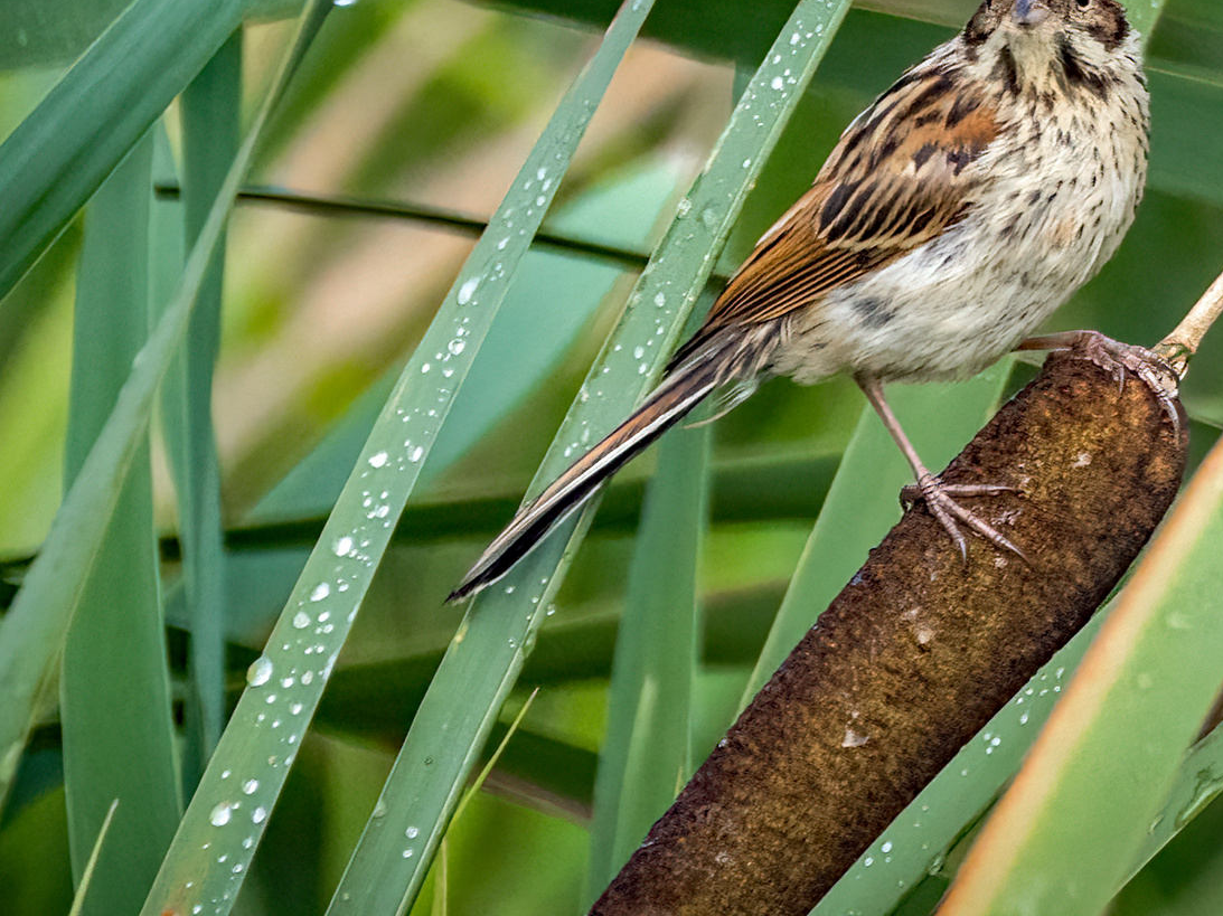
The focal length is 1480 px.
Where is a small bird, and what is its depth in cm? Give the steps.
Location: (924, 237)
Opposite edges: (453, 596), (1137, 41)
Apparent size = sqrt((1137 - 453)**2 + (596 - 41)**2) = 881 px
Physical size ~ 15.6 cm
Distance = focal length * physical size / apparent size = 1480 * 15.6 / 881 = 26.2 cm
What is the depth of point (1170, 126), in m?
0.268
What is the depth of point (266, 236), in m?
0.354
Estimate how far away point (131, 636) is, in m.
0.186
